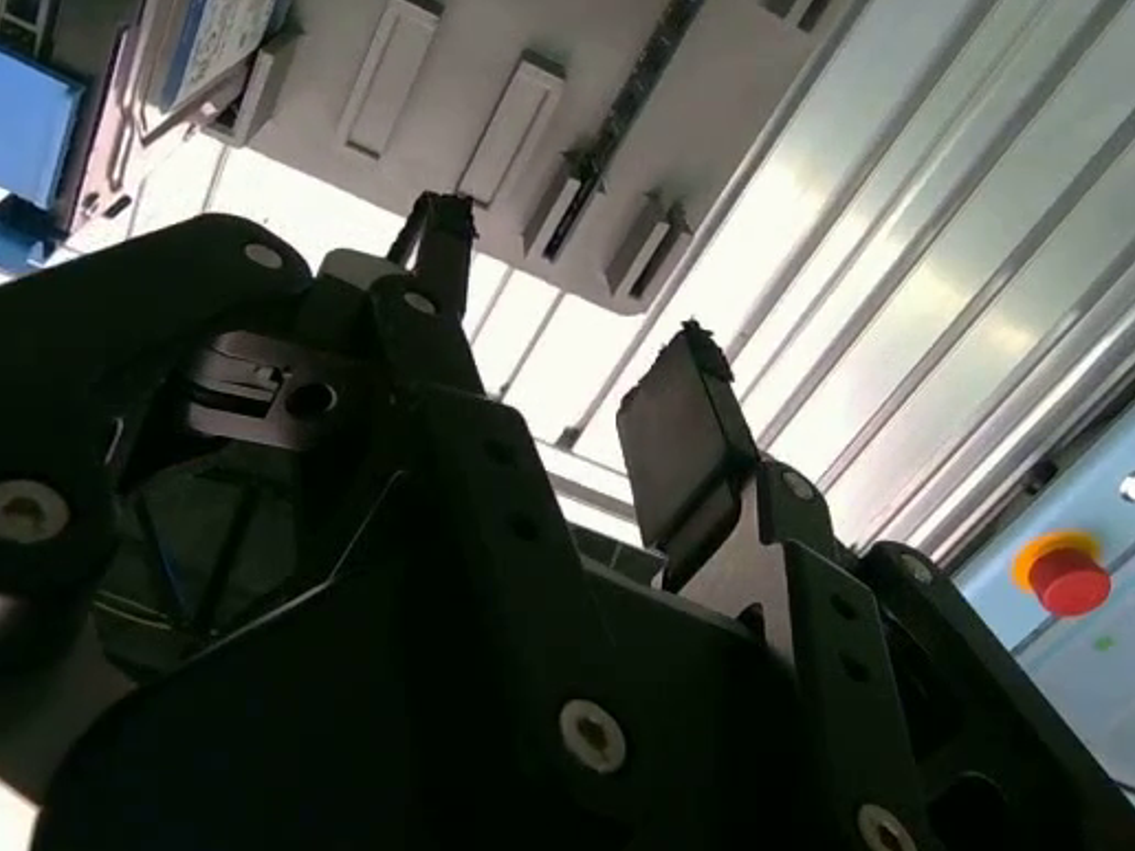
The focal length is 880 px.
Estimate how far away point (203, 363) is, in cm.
9.7
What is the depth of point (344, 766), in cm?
6.2
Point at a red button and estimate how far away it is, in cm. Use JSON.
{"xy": [1070, 583], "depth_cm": 36.5}
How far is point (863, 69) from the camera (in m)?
0.312
